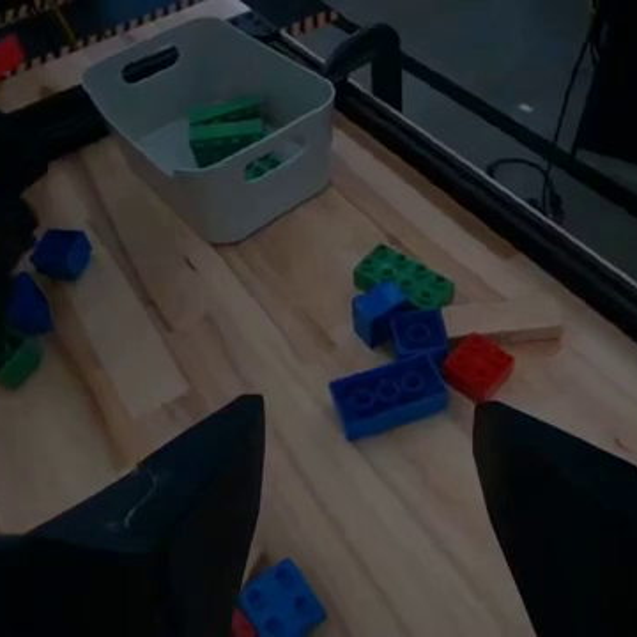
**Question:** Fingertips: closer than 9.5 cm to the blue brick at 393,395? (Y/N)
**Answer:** N.

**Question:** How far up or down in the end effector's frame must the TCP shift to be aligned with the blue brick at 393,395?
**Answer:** Down by 10.3 cm.

